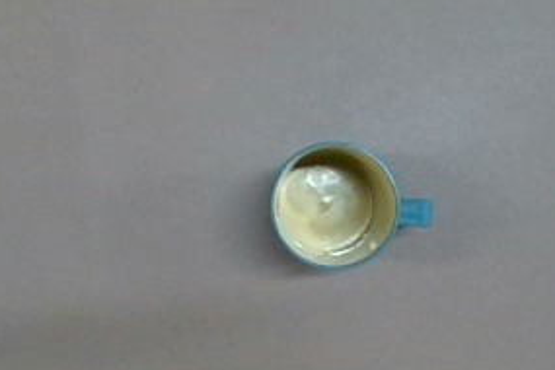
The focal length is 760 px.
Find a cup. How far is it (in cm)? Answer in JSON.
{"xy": [337, 205], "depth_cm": 56.5}
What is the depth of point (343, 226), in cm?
56.6
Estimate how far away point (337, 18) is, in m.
0.560
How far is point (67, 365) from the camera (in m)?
0.570
